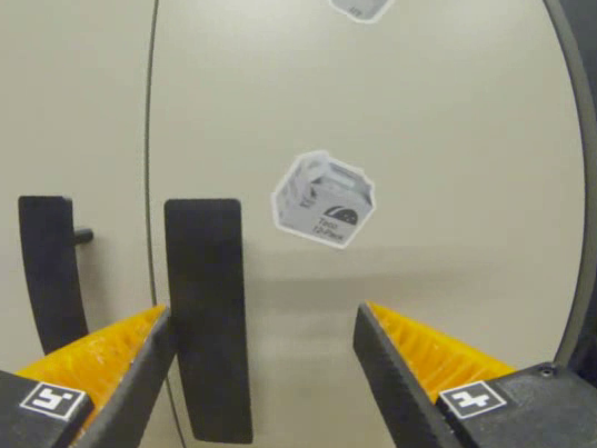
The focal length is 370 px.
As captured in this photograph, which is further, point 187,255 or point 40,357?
point 40,357

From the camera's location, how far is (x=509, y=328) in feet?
0.607

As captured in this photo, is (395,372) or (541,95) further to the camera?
(541,95)

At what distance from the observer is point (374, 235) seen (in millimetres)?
171

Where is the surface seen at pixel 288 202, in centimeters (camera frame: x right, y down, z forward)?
(-0.5, -1.1, 16.7)

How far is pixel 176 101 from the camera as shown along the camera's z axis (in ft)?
0.517

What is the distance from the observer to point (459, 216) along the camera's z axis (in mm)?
172

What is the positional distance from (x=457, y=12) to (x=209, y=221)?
0.188 metres

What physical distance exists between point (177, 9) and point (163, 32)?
1.8cm

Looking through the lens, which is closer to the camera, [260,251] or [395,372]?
[395,372]

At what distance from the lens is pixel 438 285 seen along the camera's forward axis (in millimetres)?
177

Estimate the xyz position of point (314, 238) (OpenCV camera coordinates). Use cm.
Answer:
(0.8, 0.8, 17.0)

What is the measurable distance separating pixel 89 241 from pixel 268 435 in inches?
6.66

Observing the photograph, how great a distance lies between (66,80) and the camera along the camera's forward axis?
15.2 centimetres

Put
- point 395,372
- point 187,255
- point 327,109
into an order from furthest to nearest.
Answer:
1. point 327,109
2. point 187,255
3. point 395,372

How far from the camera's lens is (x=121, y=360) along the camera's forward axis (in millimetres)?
101

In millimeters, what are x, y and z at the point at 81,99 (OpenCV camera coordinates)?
(-117, -73, 155)

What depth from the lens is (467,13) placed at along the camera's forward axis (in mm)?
158

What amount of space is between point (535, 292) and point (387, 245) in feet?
0.369

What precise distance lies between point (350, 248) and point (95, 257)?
13.3 centimetres

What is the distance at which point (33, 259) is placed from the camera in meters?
0.135

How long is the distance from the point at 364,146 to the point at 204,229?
88mm

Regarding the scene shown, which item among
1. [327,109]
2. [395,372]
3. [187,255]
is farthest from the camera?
[327,109]
